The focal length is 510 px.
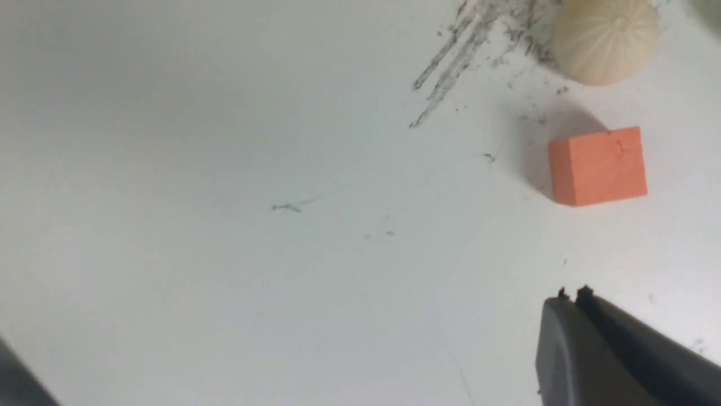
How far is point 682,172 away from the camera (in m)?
0.294

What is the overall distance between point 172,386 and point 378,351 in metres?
0.130

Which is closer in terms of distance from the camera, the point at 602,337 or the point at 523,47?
the point at 602,337

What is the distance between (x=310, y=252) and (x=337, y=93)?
0.098 m

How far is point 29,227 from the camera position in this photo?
32.2cm

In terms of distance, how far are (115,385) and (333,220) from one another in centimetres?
17.2

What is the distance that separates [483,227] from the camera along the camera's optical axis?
30.3 centimetres

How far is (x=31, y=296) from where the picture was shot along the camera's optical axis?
324 millimetres

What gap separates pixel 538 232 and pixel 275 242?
15.7 centimetres

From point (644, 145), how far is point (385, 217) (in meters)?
0.155

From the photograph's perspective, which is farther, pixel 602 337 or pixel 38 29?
pixel 38 29

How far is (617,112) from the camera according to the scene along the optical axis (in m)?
0.297

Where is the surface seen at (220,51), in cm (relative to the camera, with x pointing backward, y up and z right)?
(-31.4, 9.8, -9.2)

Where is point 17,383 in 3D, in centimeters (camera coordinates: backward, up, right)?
(-32.4, -10.8, -22.4)

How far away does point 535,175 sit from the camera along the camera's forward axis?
0.300 meters

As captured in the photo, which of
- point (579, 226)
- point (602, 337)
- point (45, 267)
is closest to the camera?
point (602, 337)

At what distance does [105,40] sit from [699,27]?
354 mm

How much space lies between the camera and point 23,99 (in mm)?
324

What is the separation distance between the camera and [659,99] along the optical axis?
0.968ft

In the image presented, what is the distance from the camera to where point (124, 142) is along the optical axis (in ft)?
1.044

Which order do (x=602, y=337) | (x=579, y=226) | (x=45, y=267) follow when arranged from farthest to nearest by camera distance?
(x=45, y=267), (x=579, y=226), (x=602, y=337)

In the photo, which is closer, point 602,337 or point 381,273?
point 602,337

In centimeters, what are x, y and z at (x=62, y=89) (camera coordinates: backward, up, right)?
(-32.2, 7.7, -19.3)
